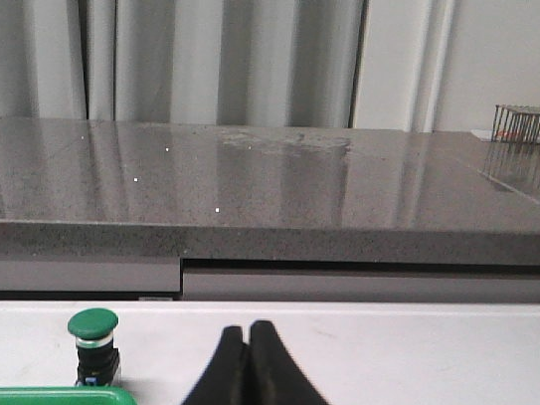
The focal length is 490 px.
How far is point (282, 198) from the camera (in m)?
0.64
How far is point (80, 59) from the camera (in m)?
1.05
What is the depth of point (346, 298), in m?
0.59
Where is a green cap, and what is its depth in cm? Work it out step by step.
Pixel: (91, 323)
Endpoints: (68, 324), (116, 324)
Apparent size = 116 - 68 = 48 px
Physical size ≈ 3.8 cm
Distance = focal length * physical size / apparent size = 490 * 3.8 / 48 = 38.8 cm
